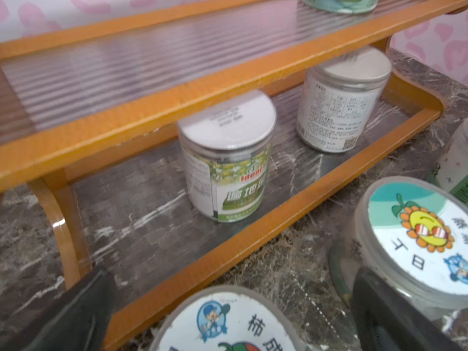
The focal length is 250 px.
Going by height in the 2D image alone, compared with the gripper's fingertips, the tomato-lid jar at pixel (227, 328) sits lower.
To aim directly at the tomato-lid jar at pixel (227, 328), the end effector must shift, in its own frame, down.
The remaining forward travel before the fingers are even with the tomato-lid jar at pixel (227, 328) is 11 millimeters.
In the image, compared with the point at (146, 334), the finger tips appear higher.
